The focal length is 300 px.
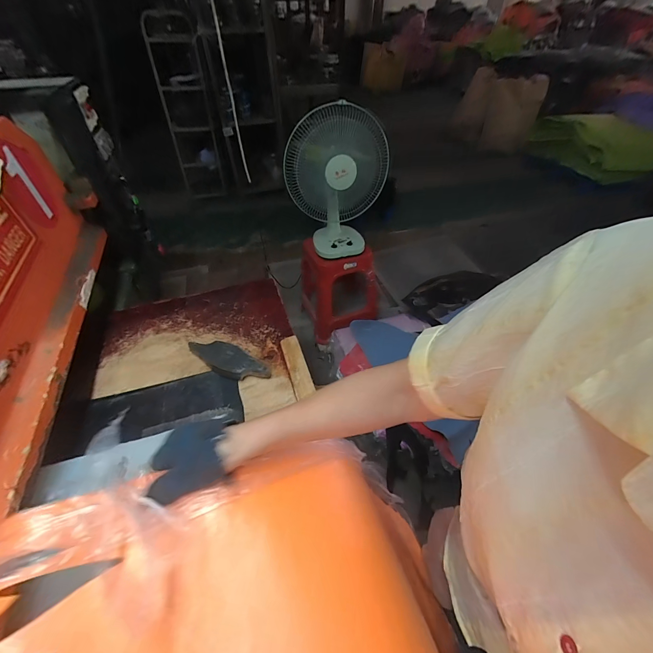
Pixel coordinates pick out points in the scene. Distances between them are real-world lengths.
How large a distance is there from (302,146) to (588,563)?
1.425m

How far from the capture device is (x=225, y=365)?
1.781 ft

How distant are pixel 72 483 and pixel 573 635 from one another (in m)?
0.509

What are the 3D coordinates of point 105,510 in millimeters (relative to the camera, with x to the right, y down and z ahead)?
(-208, 173, 285)

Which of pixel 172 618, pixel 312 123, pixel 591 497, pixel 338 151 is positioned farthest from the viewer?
pixel 338 151

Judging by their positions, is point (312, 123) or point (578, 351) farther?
point (312, 123)

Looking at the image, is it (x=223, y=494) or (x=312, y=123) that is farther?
(x=312, y=123)

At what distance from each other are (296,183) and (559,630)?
4.246 ft

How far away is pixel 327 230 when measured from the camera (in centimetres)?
144.2

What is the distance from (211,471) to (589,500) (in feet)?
1.072

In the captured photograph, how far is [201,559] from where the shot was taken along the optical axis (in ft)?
0.963

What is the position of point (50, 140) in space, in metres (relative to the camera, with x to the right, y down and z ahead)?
(-0.616, -0.415, 0.676)

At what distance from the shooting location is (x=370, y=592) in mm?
374

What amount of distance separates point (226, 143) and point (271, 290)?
225.1 cm

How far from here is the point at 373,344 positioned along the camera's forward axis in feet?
4.879

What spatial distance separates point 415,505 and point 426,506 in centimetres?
3.9

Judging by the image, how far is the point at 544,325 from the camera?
195mm

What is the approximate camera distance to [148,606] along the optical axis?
261 mm

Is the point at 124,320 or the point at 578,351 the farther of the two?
the point at 124,320

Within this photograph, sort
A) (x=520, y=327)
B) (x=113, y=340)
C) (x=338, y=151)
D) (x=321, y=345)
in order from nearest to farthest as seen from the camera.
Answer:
(x=520, y=327), (x=113, y=340), (x=338, y=151), (x=321, y=345)

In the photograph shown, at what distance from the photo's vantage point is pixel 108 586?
0.856ft

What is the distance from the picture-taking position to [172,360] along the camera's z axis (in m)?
0.587

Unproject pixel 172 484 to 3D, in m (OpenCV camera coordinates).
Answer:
(-0.159, 0.164, 0.313)
